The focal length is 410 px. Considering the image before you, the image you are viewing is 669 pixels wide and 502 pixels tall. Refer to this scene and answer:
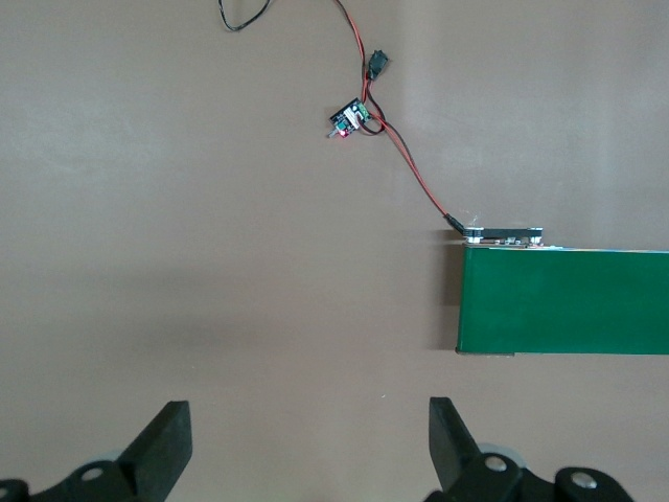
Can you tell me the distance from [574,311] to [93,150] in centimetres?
72.4

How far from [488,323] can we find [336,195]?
28.5 cm

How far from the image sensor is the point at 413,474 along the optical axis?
2.201 feet

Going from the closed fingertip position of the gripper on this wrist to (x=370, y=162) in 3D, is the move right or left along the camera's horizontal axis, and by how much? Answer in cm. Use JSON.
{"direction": "right", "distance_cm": 5.8}

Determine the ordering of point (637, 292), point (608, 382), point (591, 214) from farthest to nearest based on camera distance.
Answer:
point (608, 382)
point (591, 214)
point (637, 292)

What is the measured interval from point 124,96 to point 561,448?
87.8 centimetres

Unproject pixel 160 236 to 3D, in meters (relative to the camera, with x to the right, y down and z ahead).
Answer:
(-0.266, -0.028, 0.604)

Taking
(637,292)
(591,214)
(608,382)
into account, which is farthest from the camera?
(608,382)

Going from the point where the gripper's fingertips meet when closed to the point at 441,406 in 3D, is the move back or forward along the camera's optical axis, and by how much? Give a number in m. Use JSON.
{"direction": "back", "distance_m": 0.024}

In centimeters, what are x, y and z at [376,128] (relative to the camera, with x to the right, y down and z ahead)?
(5.6, -18.5, 58.7)

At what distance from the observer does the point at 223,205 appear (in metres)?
0.60

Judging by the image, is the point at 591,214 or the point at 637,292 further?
the point at 591,214

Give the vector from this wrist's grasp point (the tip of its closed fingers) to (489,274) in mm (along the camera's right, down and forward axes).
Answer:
(219, -36, 390)

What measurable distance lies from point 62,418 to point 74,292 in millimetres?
210

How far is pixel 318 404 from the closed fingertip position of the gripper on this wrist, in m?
0.52

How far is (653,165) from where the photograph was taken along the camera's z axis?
606 millimetres

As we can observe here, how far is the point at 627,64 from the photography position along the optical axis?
58.4 centimetres

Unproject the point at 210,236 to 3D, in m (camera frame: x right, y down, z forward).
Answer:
(-0.191, -0.028, 0.606)

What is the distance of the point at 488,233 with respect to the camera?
0.55 m

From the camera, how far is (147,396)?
63.9 centimetres

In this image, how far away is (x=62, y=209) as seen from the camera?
59.4cm

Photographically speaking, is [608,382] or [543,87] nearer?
[543,87]

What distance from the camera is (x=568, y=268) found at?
0.55m

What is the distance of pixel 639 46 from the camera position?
0.58m

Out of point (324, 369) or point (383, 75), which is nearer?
point (383, 75)

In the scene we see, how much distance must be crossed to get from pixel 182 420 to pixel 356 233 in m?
0.48

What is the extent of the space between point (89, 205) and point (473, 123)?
57.8cm
